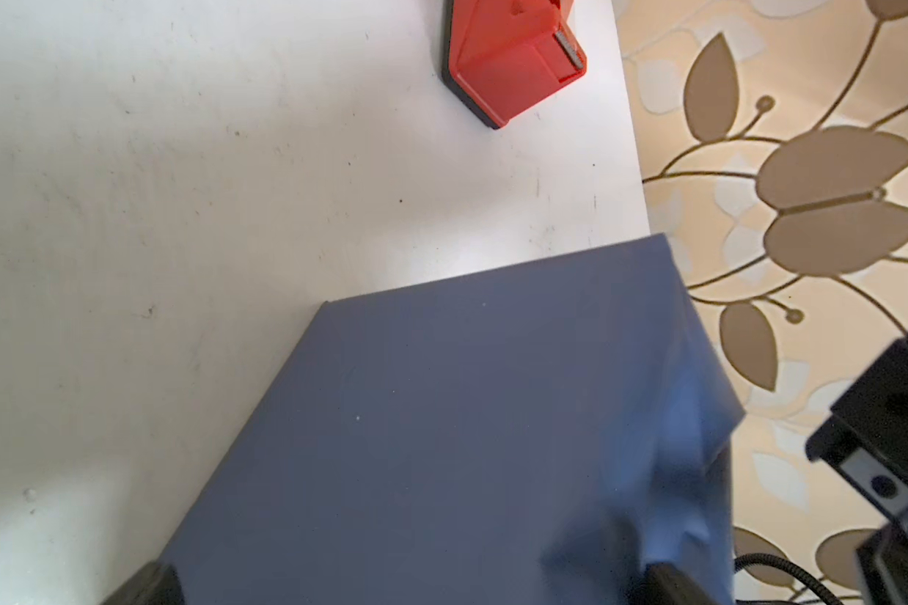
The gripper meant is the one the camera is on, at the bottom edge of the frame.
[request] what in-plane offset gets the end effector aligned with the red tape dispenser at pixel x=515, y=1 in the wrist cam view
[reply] right: 2.4 inches, then up: 4.3 inches
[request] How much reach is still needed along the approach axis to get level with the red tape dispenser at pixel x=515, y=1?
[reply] 9.7 inches
